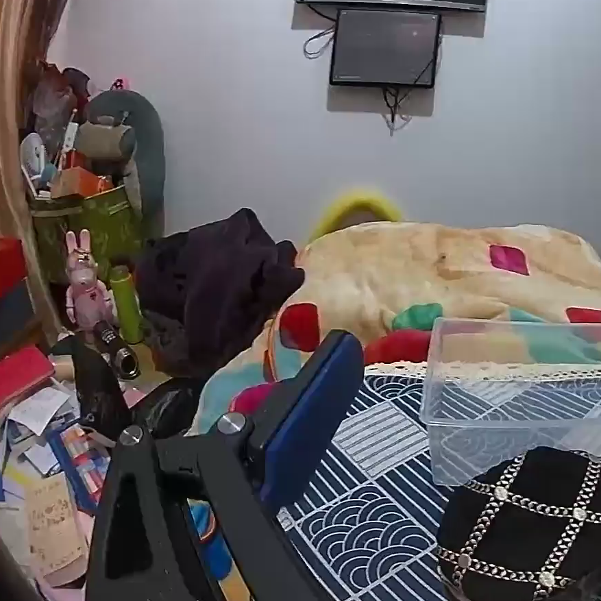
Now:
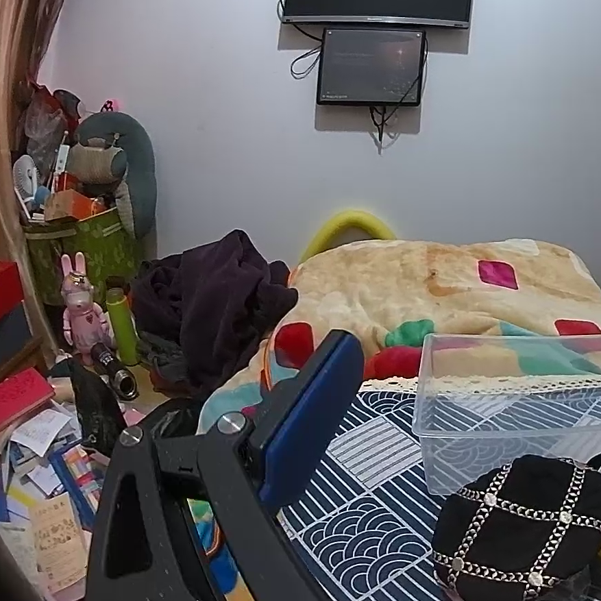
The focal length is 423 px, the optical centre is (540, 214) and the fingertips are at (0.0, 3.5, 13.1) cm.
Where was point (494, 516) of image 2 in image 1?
[504, 511]
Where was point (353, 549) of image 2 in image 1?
[353, 540]
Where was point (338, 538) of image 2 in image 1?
[338, 528]
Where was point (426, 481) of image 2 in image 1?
[432, 471]
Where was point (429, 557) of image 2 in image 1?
[433, 551]
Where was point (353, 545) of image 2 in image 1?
[354, 536]
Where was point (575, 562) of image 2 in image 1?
[588, 561]
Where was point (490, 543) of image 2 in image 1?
[499, 539]
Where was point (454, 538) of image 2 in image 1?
[461, 534]
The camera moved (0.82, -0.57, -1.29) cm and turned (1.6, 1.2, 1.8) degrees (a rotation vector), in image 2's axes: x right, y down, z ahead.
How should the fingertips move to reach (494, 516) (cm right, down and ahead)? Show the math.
Match in image 1: (504, 511)
Lens distortion: too large to triangulate
Depth: about 20.2 cm
Right of the camera: about -2.7 cm
Down from the camera: about 17.9 cm
From the fingertips = (right, down, depth) - fingertips = (-2.7, 17.9, 20.2) - (0.0, 3.5, 13.1) = (-2.7, 14.4, 7.1) cm
Between the fingers? no
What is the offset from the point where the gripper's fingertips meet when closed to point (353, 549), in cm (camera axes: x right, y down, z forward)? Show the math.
Match in image 1: (353, 540)
Lens distortion: too large to triangulate
Depth: about 20.1 cm
Right of the camera: about -13.0 cm
Down from the camera: about 23.2 cm
From the fingertips = (right, down, depth) - fingertips = (-13.0, 23.2, 20.1) - (0.0, 3.5, 13.1) = (-13.0, 19.7, 7.0) cm
Between the fingers? no
